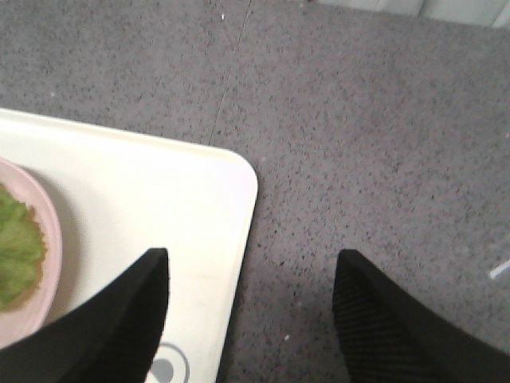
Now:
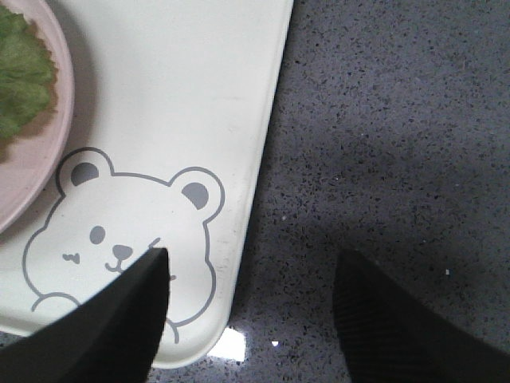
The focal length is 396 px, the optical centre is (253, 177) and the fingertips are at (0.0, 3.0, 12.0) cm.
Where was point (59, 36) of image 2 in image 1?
[53, 218]
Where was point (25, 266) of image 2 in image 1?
out of view
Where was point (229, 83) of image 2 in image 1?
[200, 263]
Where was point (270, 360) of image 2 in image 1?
out of view
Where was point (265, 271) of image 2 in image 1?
out of view
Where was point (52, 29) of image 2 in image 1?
[47, 213]
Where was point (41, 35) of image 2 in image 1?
[38, 219]
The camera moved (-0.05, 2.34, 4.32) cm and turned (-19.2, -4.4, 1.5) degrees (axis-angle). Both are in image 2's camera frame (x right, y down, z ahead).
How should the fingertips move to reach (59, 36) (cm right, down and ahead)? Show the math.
Same point in image 1: (53, 218)
Lens distortion: small
With the camera's turn undone = (53, 218) rotated by (19.2, 4.4, -1.5) degrees = (86, 89)
Shift in y = 89 - 36 = 53 px
Pixels from centre = 89 - 177 = -88 px
Depth = (focal length * move down - pixels from centre * move ahead) / shift = (396 * 2.34 - (-88) * 4.32) / 53 = (926.64 - (-380.16)) / 53 = 1306.8 / 53 = 24.7 cm
Right of the camera = (x - centre x) * depth / focal length = (59 - 253) * 24.7 / 396 = -12.1 cm
Down from the camera = (y - centre y) * depth / focal length = (36 - 177) * 24.7 / 396 = -8.8 cm
Offset = (right, down, depth) - fingertips = (-12.1, -8.8, 24.7) - (0.0, 3.0, 12.0) = (-12.1, -11.8, 12.7) cm
Between the fingers? no
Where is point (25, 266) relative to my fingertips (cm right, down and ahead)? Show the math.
Same point in image 1: out of view, so can't triangulate
Depth by eye ~ 22.0 cm
Right of the camera ~ -12.5 cm
Down from the camera ~ 4.9 cm
Offset = (right, down, depth) - fingertips = (-12.5, 4.9, 22.0) - (0.0, 3.0, 12.0) = (-12.5, 1.9, 10.0) cm
Between the fingers? no
